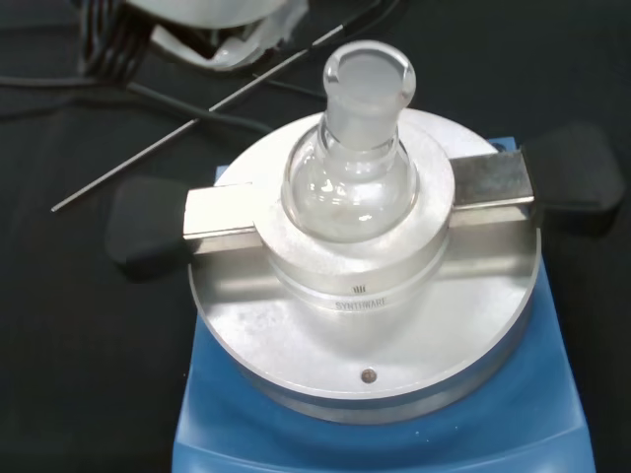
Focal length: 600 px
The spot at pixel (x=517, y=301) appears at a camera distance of 8.8 inches.
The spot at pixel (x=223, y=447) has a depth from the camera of 9.5 inches.
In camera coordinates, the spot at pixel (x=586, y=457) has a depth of 8.7 inches.
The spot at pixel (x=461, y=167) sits 9.0 inches from the camera.
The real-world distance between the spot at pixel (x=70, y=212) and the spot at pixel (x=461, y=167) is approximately 11.0 inches.
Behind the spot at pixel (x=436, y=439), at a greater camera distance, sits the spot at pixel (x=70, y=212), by 6.7 inches.
